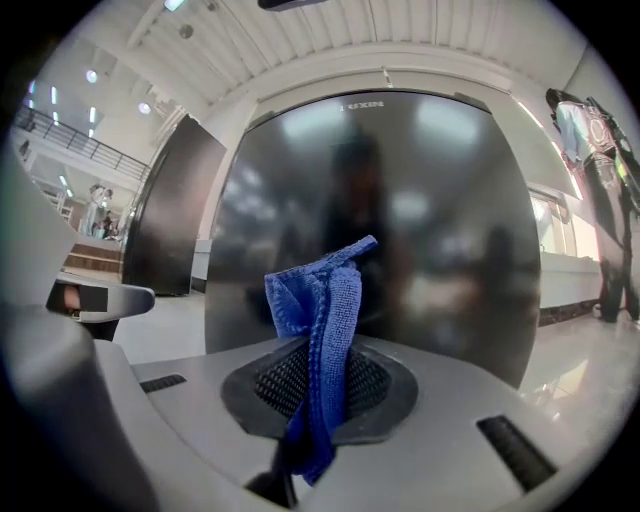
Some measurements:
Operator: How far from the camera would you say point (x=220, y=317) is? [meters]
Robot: Roughly 0.160m.
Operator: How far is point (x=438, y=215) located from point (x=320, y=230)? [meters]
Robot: They're about 0.099m apart.
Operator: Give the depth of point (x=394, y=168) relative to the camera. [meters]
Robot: About 0.115m.
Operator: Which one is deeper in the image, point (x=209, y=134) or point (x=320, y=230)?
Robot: Point (x=209, y=134) is the more distant one.
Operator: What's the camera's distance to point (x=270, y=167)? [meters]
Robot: Looks like 0.158m.
